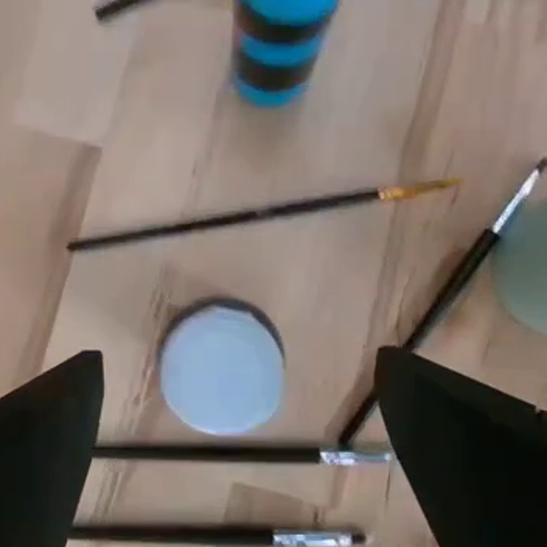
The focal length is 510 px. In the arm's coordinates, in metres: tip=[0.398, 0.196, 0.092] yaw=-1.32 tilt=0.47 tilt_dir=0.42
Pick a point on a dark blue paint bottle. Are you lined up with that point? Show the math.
Dark blue paint bottle: at (282, 25)
Spot straight below the gripper: (249, 350)
Offset right in the picture ≈ 0.011 m
Offset up in the picture ≈ 0.098 m
Picture right, in the arm's axes = (cos(yaw), sin(yaw)) = (cos(-1.32), sin(-1.32)) = (0.248, -0.969)
Picture up, in the arm's axes = (-sin(yaw), cos(yaw)) = (0.969, 0.248)
Move = offset right * picture right + offset up * picture up = 0.011 * (0.248, -0.969) + 0.098 * (0.969, 0.248) = (0.098, 0.014) m
Target = tip + move = (0.398, 0.196) + (0.098, 0.014) = (0.496, 0.210) m
Distance to move = sqrt(0.098^2 + 0.014^2) = 0.099 m
Lined up (within 0.02 m)? 0.099 >= 0.02, so no
